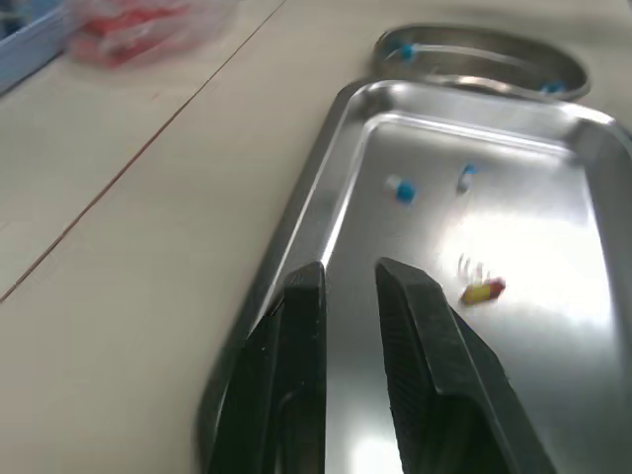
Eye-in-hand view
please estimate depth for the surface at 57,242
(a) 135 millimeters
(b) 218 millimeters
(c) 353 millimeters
(b)
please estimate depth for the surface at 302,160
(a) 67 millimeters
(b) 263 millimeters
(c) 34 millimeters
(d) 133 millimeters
(b)
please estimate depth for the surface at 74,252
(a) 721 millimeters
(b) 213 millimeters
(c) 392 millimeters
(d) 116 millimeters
(b)
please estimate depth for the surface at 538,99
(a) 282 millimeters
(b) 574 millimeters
(a)
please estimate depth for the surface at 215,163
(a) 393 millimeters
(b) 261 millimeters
(b)
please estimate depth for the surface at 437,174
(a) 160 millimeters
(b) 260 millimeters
(b)
